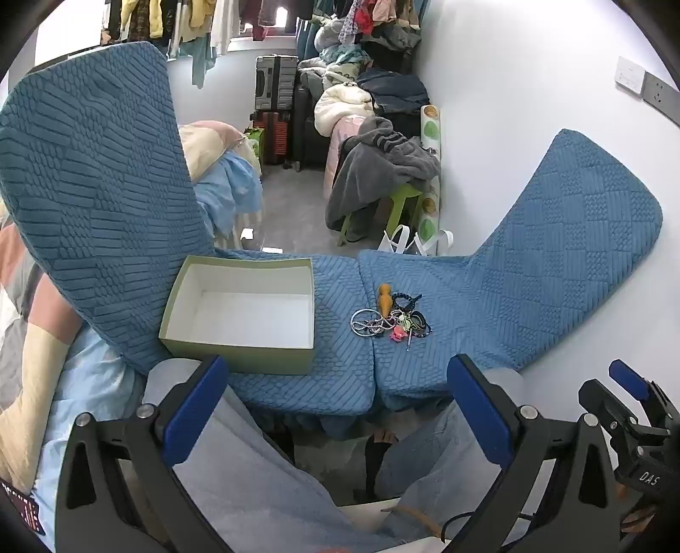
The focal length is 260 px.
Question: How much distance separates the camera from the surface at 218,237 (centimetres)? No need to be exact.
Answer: 68

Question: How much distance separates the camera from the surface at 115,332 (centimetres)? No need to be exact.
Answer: 24

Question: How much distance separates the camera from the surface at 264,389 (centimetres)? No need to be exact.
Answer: 40

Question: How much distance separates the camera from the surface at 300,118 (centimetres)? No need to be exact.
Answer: 142

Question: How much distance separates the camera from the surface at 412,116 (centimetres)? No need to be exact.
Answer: 107

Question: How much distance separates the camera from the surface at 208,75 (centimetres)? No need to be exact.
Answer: 152

